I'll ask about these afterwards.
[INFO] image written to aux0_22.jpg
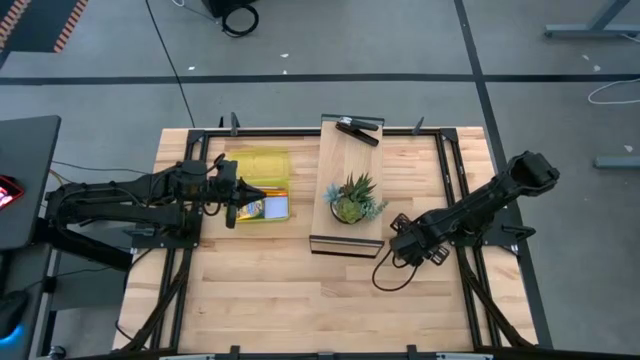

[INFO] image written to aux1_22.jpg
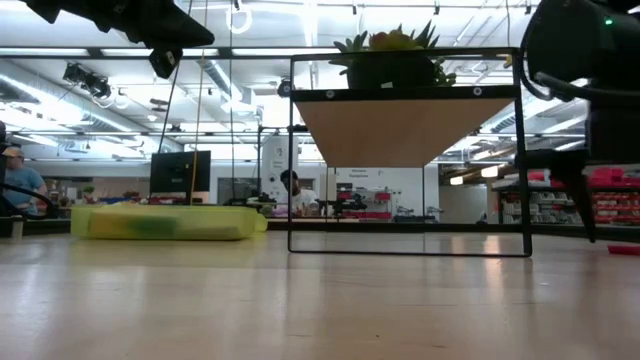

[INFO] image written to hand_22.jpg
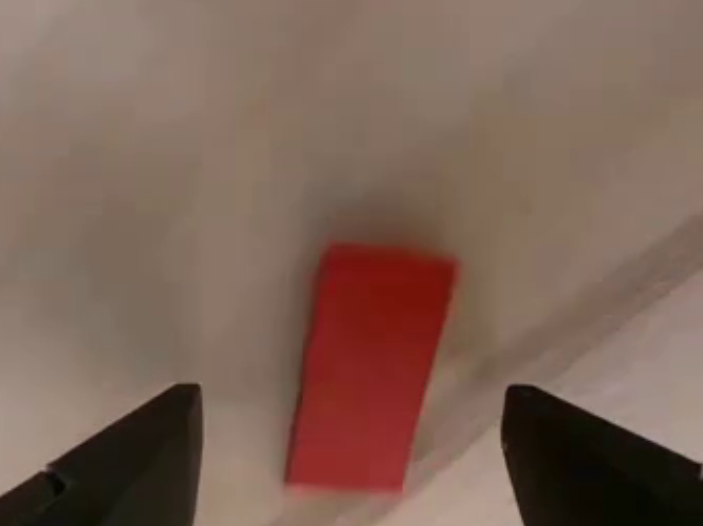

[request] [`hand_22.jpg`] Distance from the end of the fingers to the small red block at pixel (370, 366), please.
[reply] 0.3 inches
